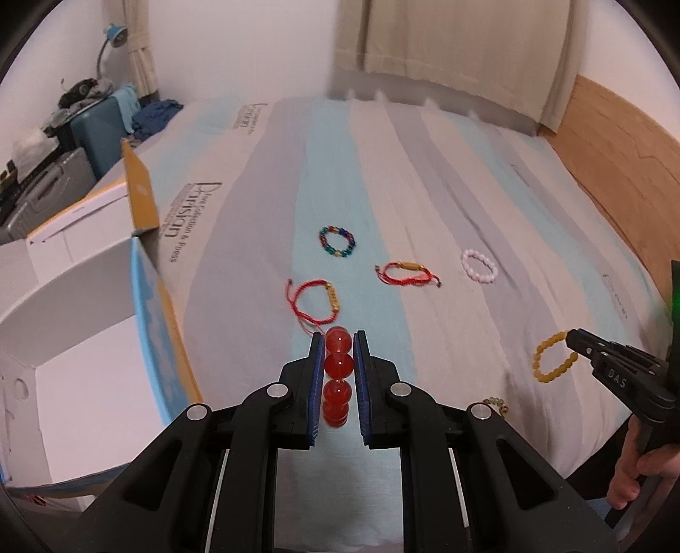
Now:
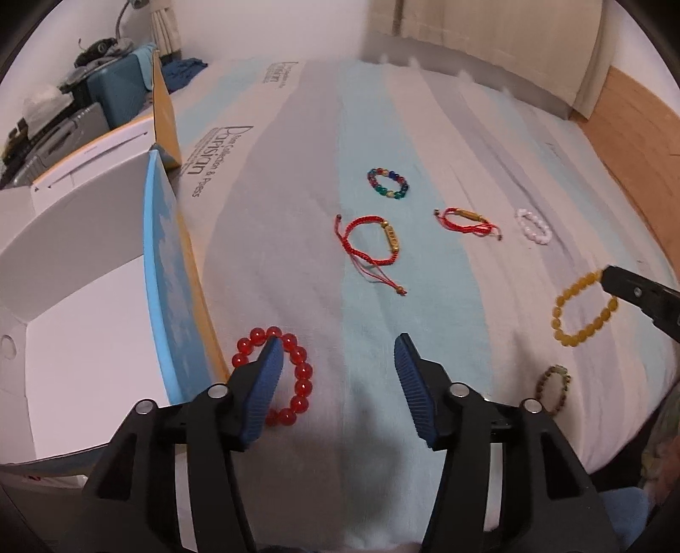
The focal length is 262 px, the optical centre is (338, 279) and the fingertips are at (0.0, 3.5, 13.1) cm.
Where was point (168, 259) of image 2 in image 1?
[156, 334]
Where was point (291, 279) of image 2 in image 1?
[251, 338]
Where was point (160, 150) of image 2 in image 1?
[138, 232]
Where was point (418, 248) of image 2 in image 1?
[357, 305]
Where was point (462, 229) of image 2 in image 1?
[401, 282]
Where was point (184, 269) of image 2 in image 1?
[168, 335]
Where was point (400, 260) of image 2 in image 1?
[339, 318]
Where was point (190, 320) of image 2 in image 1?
[175, 380]
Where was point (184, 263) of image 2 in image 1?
[167, 329]
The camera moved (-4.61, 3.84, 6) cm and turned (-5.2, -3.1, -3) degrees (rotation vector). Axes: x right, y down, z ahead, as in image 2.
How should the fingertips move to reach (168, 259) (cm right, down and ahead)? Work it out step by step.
Match in image 1: (156, 334)
Lens distortion: too large to triangulate
Estimated depth: about 13.9 cm
Right of the camera: about -10.7 cm
Down from the camera: about -1.3 cm
From the fingertips = (right, down, depth) - fingertips = (-10.7, -1.3, 13.9) - (0.0, 3.5, 13.1) = (-10.7, -4.8, 0.8) cm
Between the fingers? no
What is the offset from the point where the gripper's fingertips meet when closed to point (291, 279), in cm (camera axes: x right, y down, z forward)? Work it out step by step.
Match in image 1: (251, 338)
Lens distortion: too large to triangulate
Estimated depth: about 24.5 cm
Right of the camera = (x - centre x) * depth / focal length = (291 - 338) * 24.5 / 262 = -4.4 cm
Down from the camera = (y - centre y) * depth / focal length = (279 - 279) * 24.5 / 262 = 0.0 cm
From the fingertips = (right, down, depth) - fingertips = (-4.4, 0.0, 24.5) - (0.0, 3.5, 13.1) = (-4.4, -3.5, 11.4) cm
Between the fingers? no
